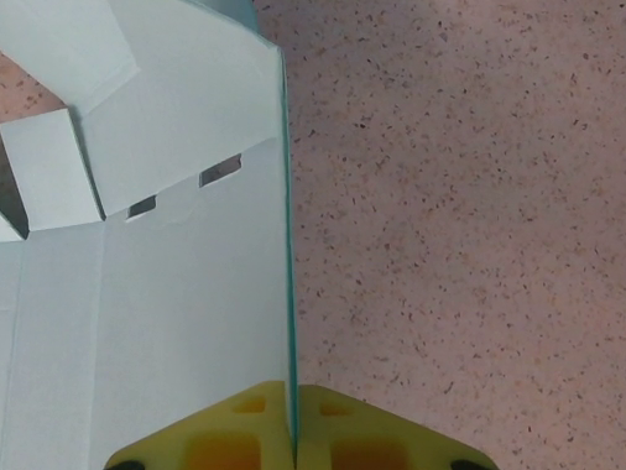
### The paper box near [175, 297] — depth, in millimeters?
146 millimeters.

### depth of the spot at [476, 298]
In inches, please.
10.9 inches.

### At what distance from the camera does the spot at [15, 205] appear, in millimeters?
219 millimeters.

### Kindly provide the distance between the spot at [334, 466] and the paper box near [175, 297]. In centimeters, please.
8.9 centimeters.

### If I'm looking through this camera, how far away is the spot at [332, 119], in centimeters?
25.4 centimeters.

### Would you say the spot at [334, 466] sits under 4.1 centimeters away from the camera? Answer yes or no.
No.

